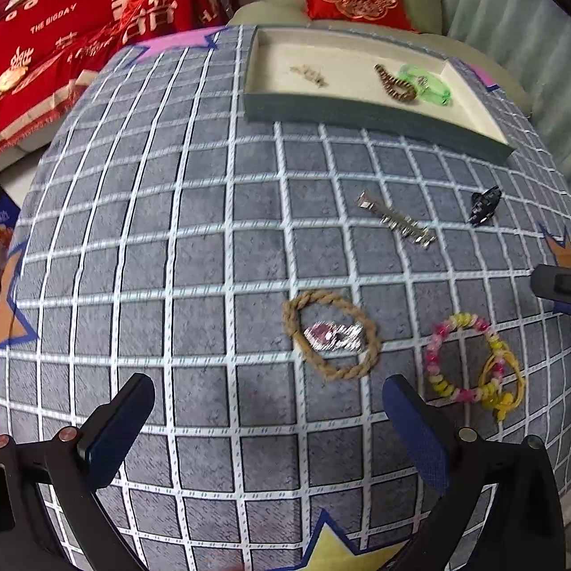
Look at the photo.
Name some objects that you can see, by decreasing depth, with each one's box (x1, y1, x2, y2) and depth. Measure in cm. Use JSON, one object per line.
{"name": "silver hair clip", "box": [290, 64, 328, 88], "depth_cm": 22.9}
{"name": "brown braided hair tie", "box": [375, 64, 417, 103], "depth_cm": 22.4}
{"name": "silver hair clip", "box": [357, 191, 437, 248], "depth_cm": 17.7}
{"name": "pink silver hair clip", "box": [304, 322, 364, 351], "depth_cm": 15.8}
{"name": "brown braided hair tie", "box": [283, 290, 381, 380], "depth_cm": 15.6}
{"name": "pink yellow beaded bracelet", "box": [425, 313, 526, 422], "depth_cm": 13.4}

